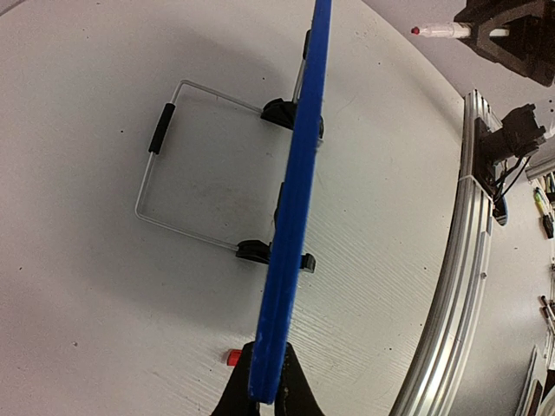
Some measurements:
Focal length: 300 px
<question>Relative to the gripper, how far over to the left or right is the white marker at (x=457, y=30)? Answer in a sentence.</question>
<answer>The side-to-side move that centers the gripper on the white marker at (x=457, y=30) is 108 mm right.</answer>
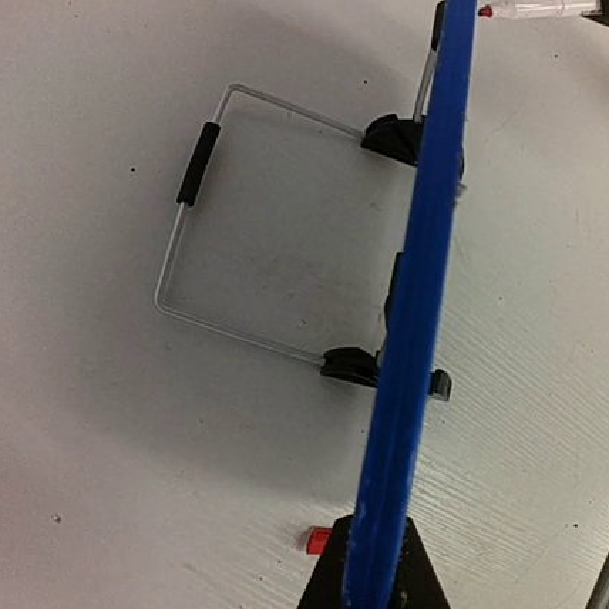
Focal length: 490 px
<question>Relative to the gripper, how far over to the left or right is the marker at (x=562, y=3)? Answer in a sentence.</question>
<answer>The side-to-side move that centers the gripper on the marker at (x=562, y=3) is 64 mm right.</answer>
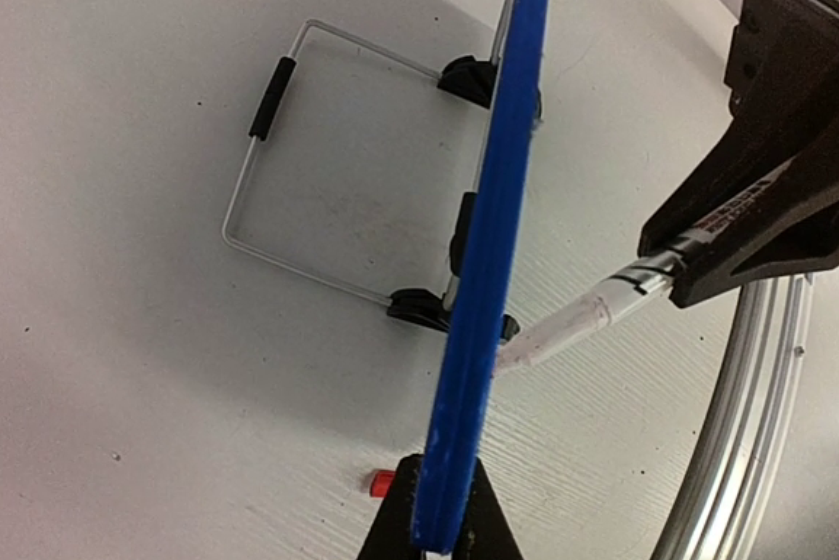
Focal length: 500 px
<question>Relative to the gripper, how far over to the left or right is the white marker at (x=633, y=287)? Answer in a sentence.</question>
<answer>The side-to-side move that centers the gripper on the white marker at (x=633, y=287) is 42 mm right.</answer>
